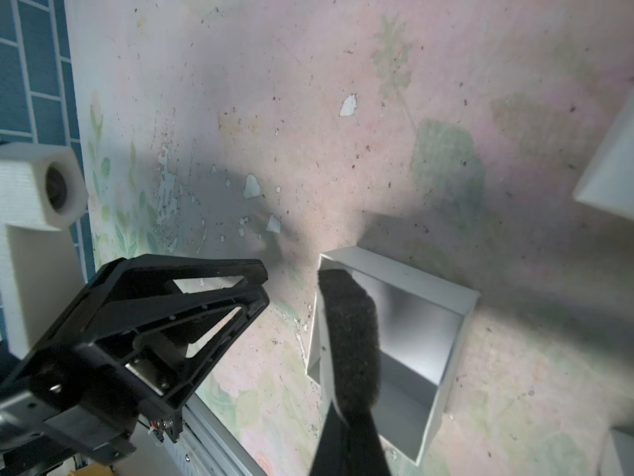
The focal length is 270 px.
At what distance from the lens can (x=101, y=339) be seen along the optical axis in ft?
0.43

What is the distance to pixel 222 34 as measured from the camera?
8.65 inches

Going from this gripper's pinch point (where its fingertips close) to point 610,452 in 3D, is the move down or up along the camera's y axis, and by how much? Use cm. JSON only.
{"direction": "down", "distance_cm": 2.0}

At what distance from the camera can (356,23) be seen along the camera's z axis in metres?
0.14

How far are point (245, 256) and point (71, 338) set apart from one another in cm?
11.9

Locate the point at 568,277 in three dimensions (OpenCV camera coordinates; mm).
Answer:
(98, 14, 94)

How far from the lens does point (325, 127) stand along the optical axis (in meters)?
0.17

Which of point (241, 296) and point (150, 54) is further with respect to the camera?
point (150, 54)

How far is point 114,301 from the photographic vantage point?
0.515 feet

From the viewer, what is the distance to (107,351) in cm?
13.3

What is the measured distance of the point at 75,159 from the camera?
141 mm

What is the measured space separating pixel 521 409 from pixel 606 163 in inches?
4.01

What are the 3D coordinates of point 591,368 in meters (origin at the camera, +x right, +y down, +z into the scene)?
(0.107, 0.047, 0.092)

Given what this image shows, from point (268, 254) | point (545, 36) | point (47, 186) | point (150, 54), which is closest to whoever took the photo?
point (545, 36)

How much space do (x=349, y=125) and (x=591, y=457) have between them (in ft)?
0.59

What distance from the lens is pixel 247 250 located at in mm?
232

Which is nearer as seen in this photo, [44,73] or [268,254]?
[268,254]

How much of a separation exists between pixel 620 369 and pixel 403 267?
88 millimetres

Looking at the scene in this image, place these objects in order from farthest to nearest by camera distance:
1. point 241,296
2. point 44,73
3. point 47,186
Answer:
point 44,73
point 241,296
point 47,186

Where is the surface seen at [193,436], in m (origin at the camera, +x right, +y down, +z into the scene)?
(-0.158, 0.239, 0.355)

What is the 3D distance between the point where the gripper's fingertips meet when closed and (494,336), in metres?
0.07

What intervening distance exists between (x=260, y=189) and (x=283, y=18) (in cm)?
10.3

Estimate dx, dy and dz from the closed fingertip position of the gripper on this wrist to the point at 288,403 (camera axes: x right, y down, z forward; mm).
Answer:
(-32, 73, 125)

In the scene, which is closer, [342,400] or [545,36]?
[342,400]

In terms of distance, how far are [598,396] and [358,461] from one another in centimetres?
10.4

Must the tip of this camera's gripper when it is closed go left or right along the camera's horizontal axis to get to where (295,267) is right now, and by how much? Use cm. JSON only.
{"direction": "left", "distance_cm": 2.5}

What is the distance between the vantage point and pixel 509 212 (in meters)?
0.11
